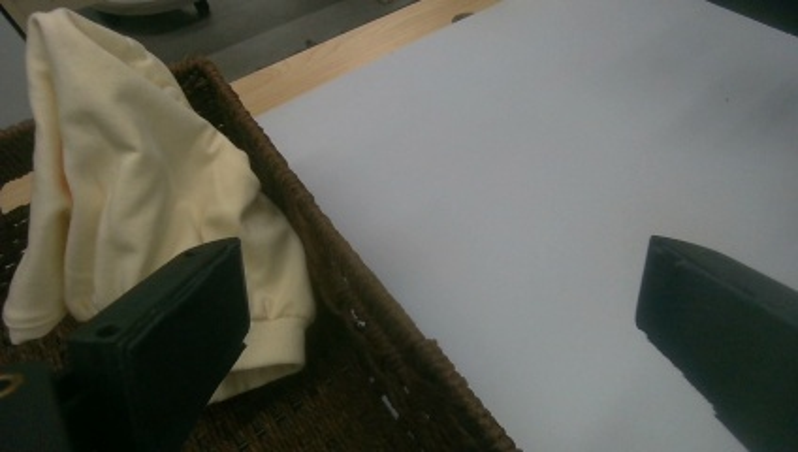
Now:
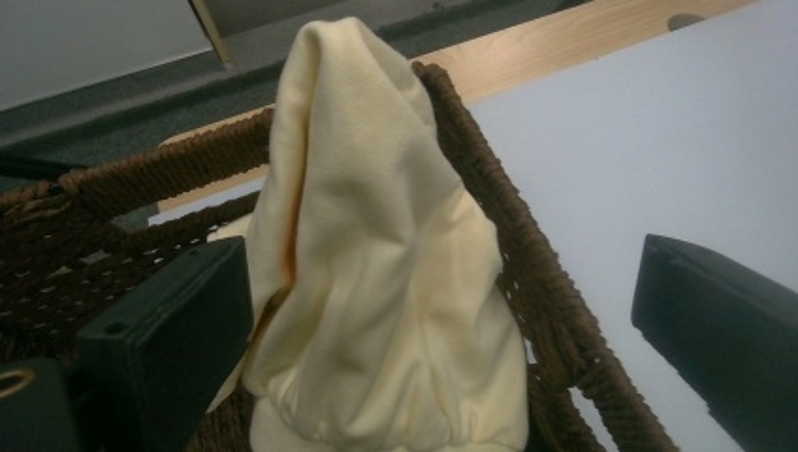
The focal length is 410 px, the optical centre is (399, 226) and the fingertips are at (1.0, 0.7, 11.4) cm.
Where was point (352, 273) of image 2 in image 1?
[113, 181]
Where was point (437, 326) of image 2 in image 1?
[212, 229]
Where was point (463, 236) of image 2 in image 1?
[220, 162]
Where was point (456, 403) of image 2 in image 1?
[251, 293]
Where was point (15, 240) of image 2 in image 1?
out of view
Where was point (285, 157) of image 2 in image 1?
[41, 107]
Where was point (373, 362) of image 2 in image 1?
[141, 242]
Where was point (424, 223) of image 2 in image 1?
[186, 155]
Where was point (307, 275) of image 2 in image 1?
[80, 190]
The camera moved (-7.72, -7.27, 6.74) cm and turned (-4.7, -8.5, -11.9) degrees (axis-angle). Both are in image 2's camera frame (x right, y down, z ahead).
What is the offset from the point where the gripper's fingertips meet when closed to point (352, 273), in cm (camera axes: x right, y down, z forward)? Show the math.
Match in image 1: (113, 181)
Lens distortion: small
Without the rotation = (113, 181) rotated by (4.7, 8.5, 11.9) degrees = (208, 103)
Shift in y = 103 - 273 = -170 px
Pixels from centre = 103 - 226 = -123 px
Depth = (focal length * move down - pixels from centre * move ahead) / shift = (410 * (-7.27) - (-123) * 6.74) / (-170) = (-2980.7 - (-829.02)) / (-170) = -2151.68 / (-170) = 12.7 cm
Right of the camera = (x - centre x) * depth / focal length = (352 - 399) * 12.7 / 410 = -1.5 cm
Down from the camera = (y - centre y) * depth / focal length = (273 - 226) * 12.7 / 410 = 1.5 cm
Offset = (right, down, depth) - fingertips = (-1.5, 1.5, 12.7) - (1.0, 0.7, 11.4) = (-2.5, 0.8, 1.3) cm
Would the fingertips close on that exact spot? maybe
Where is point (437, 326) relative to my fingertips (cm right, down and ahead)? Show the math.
Match in image 1: (212, 229)
Lens distortion: small
Without the rotation = (212, 229) rotated by (4.7, 8.5, 11.9) degrees = (287, 165)
Shift in y = 165 - 326 = -161 px
Pixels from centre = 165 - 226 = -61 px
Depth = (focal length * move down - pixels from centre * move ahead) / shift = (410 * (-7.27) - (-61) * 6.74) / (-161) = (-2980.7 - (-411.14)) / (-161) = -2569.56 / (-161) = 16.0 cm
Right of the camera = (x - centre x) * depth / focal length = (437 - 399) * 16.0 / 410 = 1.5 cm
Down from the camera = (y - centre y) * depth / focal length = (326 - 226) * 16.0 / 410 = 3.9 cm
Offset = (right, down, depth) - fingertips = (1.5, 3.9, 16.0) - (1.0, 0.7, 11.4) = (0.5, 3.2, 4.6) cm
Would the fingertips close on that exact spot? no
